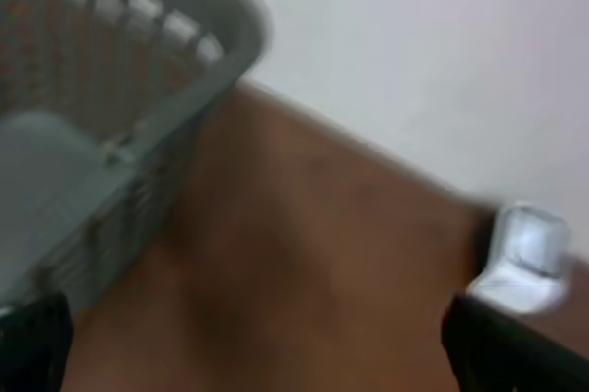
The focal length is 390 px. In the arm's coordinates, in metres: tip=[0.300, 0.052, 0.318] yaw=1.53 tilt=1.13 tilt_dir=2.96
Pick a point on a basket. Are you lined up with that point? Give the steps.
Basket: at (217, 32)
Spot straight below the gripper: below the picture
Gap right in the picture ≈ -0.009 m
Gap up in the picture ≈ 0.225 m
Picture right, in the arm's axes = (cos(yaw), sin(yaw)) = (cos(1.53), sin(1.53)) = (0.041, 0.999)
Picture up, in the arm's axes = (-sin(yaw), cos(yaw)) = (-0.999, 0.041)
Move = gap right × picture right + gap up × picture up = -0.009 × (0.041, 0.999) + 0.225 × (-0.999, 0.041) = (-0.225, 0.000) m
Target = tip + move = (0.300, 0.052) + (-0.225, 0.000) = (0.075, 0.052) m
Length of the move = √((-0.225)² + 0.000²) = 0.225 m
Lined up (within 0.02 m)? 0.225 ≥ 0.02, so no
